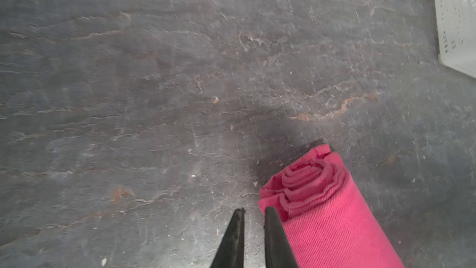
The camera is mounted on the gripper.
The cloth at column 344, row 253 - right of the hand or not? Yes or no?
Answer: Yes.
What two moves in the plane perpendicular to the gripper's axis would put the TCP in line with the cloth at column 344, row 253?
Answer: 7.3 centimeters right, 7.6 centimeters down.
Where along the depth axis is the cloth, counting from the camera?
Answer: 15.4 centimeters.
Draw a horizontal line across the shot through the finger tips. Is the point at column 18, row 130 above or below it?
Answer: Above.
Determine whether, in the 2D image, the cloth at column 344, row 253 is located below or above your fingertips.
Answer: Below.
